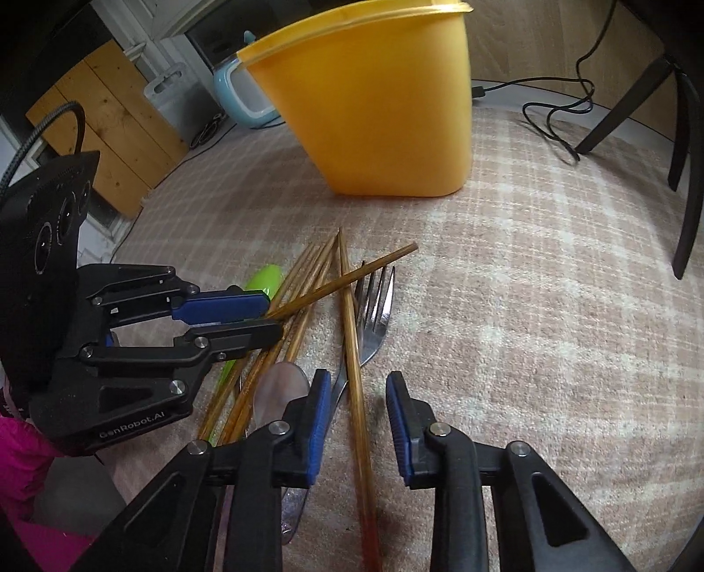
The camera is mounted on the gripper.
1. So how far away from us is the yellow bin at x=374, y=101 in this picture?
Approx. 5 inches
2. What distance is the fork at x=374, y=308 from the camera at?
Approx. 6 inches
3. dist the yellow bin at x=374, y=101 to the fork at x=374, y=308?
Approx. 5 inches
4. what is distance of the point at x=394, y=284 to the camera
Approx. 6 inches
